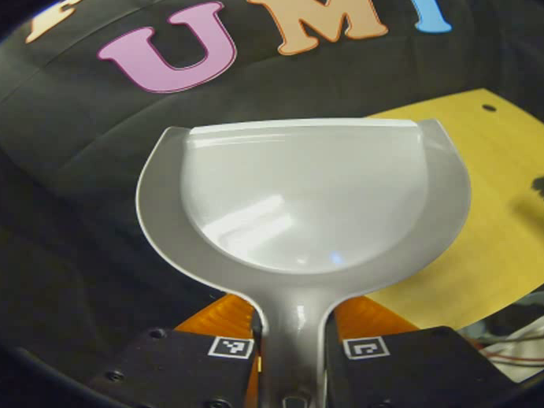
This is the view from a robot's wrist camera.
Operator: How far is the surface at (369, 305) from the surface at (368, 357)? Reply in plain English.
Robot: Close to 46 mm.
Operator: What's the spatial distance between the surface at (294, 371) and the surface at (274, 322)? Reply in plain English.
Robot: Around 29 mm.
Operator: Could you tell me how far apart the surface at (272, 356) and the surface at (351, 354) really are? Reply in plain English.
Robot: The distance is about 45 mm.
